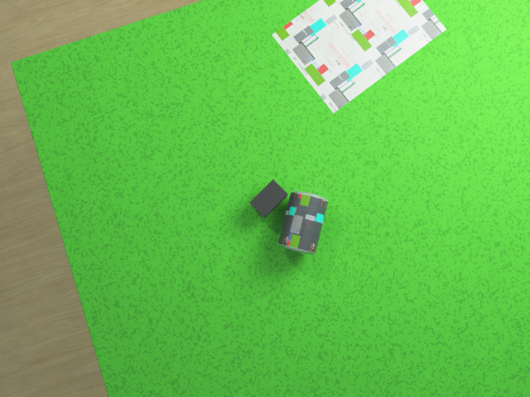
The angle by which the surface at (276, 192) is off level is 0 deg.
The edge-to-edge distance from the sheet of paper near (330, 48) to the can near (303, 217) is 18 cm.
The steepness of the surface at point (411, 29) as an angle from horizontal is 0 deg.
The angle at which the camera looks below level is 85 deg.
